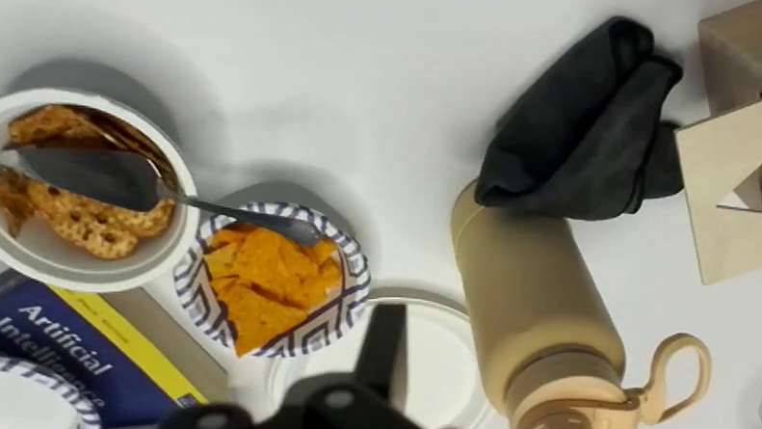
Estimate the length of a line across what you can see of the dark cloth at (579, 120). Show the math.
Physical span ~ 12.9 cm
Endpoints: (579, 41), (579, 219)
Apparent span = 219 - 41 = 178 px
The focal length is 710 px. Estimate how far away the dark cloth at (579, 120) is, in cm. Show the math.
Distance = focal length * physical span / apparent span = 710 * 12.9 / 178 = 51.5 cm
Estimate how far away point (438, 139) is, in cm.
54.9
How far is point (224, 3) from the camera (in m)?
0.478
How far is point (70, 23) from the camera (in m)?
0.475
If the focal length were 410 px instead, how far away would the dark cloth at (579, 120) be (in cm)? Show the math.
Distance = focal length * physical span / apparent span = 410 * 12.9 / 178 = 29.7 cm
